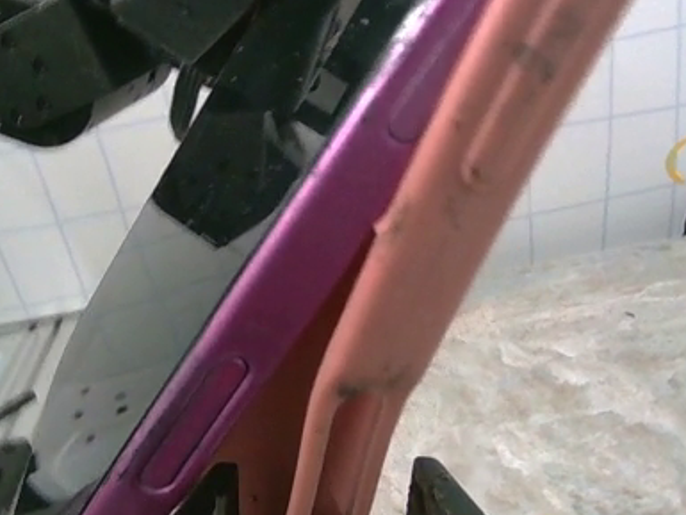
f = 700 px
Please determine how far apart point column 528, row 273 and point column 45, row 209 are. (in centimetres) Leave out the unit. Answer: 50.3
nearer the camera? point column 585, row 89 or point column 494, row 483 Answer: point column 494, row 483
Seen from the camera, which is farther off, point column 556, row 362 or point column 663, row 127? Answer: point column 663, row 127
